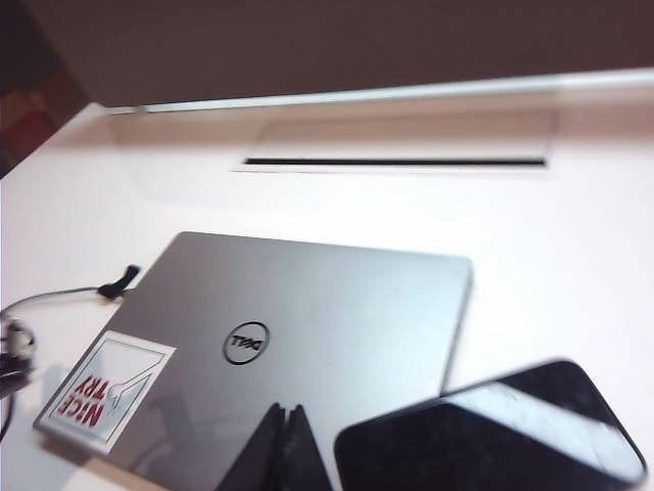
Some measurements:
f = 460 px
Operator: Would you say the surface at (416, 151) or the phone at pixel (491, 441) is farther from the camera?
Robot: surface at (416, 151)
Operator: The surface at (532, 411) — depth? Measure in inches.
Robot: 10.9
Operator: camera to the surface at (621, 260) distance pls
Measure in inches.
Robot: 14.0
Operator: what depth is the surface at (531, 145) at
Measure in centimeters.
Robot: 47.7
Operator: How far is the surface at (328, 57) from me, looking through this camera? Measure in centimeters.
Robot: 60.0
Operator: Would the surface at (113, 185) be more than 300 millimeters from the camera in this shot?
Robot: Yes
